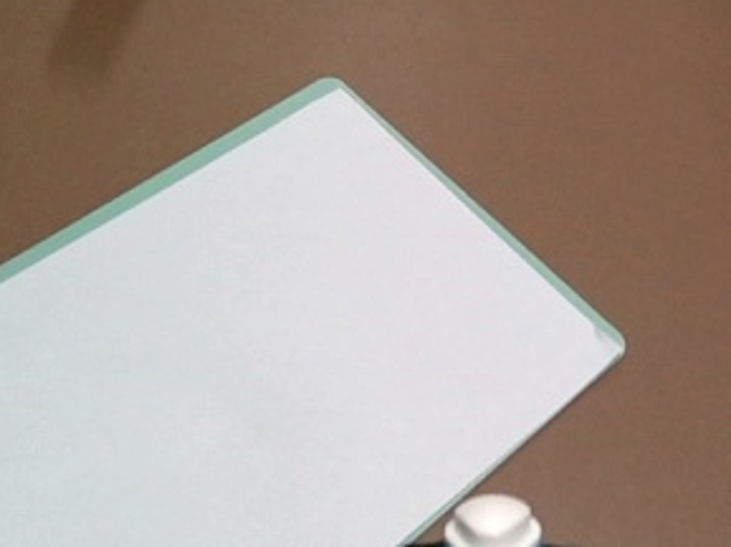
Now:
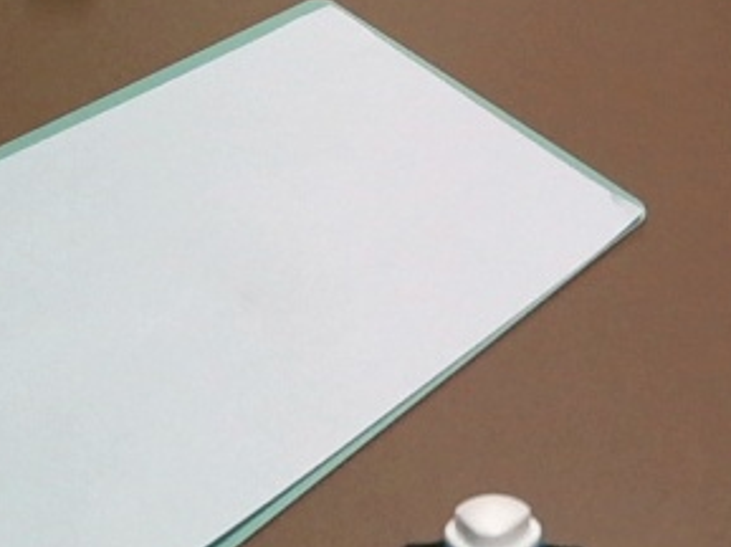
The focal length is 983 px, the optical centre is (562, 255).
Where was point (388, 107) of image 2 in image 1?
[392, 215]
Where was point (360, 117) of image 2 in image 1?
[366, 227]
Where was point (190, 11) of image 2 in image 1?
[206, 88]
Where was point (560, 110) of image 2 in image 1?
[554, 222]
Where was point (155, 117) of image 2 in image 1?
[174, 220]
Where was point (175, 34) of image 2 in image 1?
[192, 116]
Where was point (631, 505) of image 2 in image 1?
out of view
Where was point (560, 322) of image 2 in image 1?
[538, 466]
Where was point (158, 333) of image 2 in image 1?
[180, 465]
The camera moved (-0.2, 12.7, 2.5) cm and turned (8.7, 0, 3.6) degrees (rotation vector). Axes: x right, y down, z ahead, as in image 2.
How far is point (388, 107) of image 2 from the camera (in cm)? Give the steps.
Match in image 1: (392, 215)
Lens distortion: small
With the camera's turn undone = (392, 215) rotated by (-8.7, 0, -3.6) degrees = (393, 376)
Parallax in y = 376 − 107 = 269 px
Pixels from centre = 376 − 255 = 121 px
Depth = (focal length × move down − pixels from centre × move ahead) / parallax = (983 × 12.7 − 121 × 2.5) / 269 = (12484.1 − 302.5) / 269 = 12181.6 / 269 = 45.3 cm
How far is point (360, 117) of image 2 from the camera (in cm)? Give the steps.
Match in image 1: (366, 227)
Lens distortion: small
With the camera's turn undone = (366, 227) rotated by (-8.7, 0, -3.6) degrees = (368, 389)
Parallax in y = 389 − 117 = 272 px
Pixels from centre = 389 − 255 = 134 px
Depth = (focal length × move down − pixels from centre × move ahead) / parallax = (983 × 12.7 − 134 × 2.5) / 272 = (12484.1 − 335) / 272 = 12149.1 / 272 = 44.7 cm
